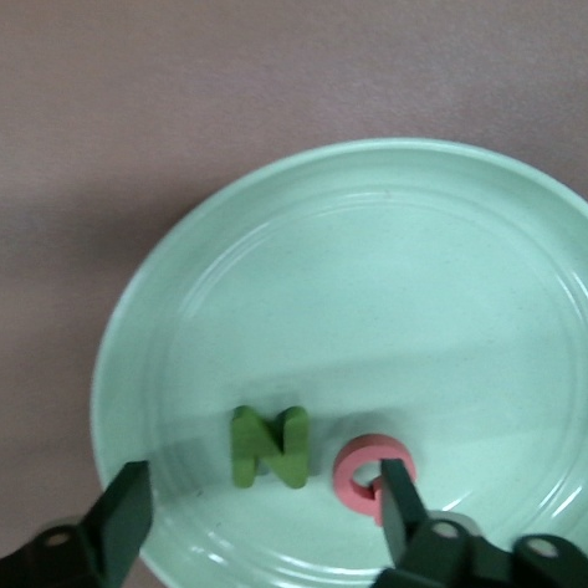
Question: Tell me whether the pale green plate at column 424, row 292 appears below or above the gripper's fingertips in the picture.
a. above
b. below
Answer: a

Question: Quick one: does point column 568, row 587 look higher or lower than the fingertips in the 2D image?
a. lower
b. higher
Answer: a

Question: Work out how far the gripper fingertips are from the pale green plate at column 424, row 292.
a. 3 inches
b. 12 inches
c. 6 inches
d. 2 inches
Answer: a

